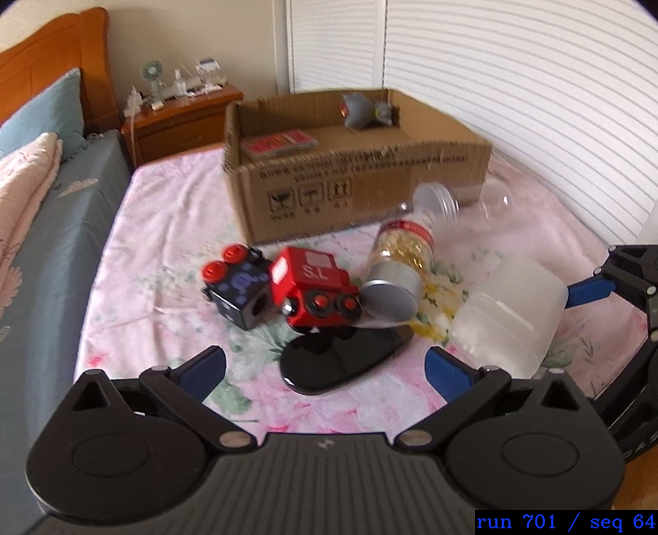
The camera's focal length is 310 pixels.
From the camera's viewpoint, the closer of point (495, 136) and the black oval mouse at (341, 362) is the black oval mouse at (341, 362).
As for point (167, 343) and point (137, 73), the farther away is point (137, 73).
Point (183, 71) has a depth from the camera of 41.6 inches.
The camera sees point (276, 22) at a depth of 42.3 inches.
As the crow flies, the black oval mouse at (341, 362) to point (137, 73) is 58.0 inches.
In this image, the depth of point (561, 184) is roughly 16.2 inches.
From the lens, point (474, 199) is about 11.5 inches away.
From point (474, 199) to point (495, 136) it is 13.7 inches.
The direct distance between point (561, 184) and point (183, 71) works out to 57.8 inches.
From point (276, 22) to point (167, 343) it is 60.6 inches.
